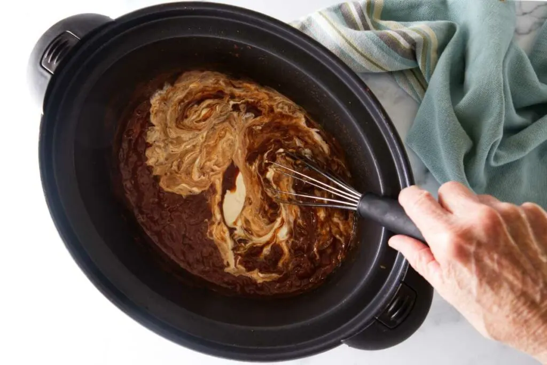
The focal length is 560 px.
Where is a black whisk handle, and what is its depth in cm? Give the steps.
Position in the image: (388, 215)
Endpoints: (361, 199), (424, 240)
Size in pixels = sqrt((424 - 361)^2 + (240 - 199)^2) = 75 px
Physical size ≈ 5.4 cm
Depth = focal length * physical size / size in pixels = 560 * 5.4 / 75 = 40.3 cm
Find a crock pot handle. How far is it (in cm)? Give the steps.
Position in the image: (58, 49)
Endpoints: (29, 86), (86, 14)
Size in pixels = sqrt((86 - 29)^2 + (86 - 14)^2) = 92 px
Physical size ≈ 7.1 cm
Depth = focal length * physical size / size in pixels = 560 * 7.1 / 92 = 43.2 cm
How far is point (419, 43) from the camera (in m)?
0.499
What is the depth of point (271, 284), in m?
0.511
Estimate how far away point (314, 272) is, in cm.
50.3
